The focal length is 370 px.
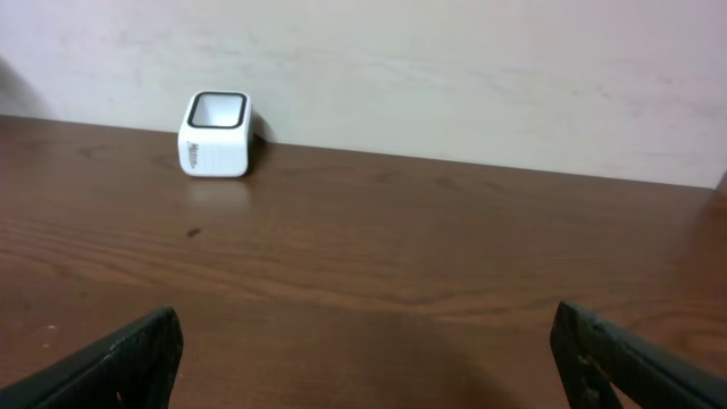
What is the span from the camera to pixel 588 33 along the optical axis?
47.5cm

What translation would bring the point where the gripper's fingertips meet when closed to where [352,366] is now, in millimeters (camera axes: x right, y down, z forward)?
(-5, 86, 176)

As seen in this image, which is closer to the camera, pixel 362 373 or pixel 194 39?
pixel 362 373

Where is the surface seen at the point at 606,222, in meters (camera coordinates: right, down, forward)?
(0.318, 0.025, 0.473)

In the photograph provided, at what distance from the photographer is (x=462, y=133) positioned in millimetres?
566

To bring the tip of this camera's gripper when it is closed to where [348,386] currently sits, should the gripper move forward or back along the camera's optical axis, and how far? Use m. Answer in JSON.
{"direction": "forward", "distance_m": 0.161}

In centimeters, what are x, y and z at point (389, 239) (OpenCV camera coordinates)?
(3.2, 4.0, 40.9)

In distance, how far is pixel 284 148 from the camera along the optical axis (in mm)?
600

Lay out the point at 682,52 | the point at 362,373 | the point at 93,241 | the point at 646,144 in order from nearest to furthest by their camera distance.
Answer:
the point at 362,373 → the point at 93,241 → the point at 682,52 → the point at 646,144

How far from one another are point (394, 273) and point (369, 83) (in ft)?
1.00

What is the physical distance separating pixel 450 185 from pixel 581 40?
9.96 inches

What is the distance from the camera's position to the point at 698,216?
1.654ft

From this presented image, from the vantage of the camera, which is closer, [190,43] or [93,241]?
[93,241]

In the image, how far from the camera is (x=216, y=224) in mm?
408

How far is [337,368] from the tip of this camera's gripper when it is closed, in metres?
0.19

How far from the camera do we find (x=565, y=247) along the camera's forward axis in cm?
42.1

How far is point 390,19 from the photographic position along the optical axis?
493 mm

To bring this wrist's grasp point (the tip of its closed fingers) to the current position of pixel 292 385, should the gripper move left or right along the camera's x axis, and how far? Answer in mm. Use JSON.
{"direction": "left", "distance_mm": 47}

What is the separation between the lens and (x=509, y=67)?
50.7 cm

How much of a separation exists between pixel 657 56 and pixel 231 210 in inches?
22.87

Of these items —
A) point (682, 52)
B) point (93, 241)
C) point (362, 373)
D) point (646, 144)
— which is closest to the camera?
point (362, 373)

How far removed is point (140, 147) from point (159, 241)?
0.867 feet

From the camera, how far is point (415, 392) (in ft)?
0.84

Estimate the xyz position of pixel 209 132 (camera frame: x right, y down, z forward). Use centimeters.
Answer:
(-19.2, -9.0, 46.8)

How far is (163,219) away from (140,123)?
30.7 centimetres

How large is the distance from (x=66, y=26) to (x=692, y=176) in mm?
979

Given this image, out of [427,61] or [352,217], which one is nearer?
[352,217]
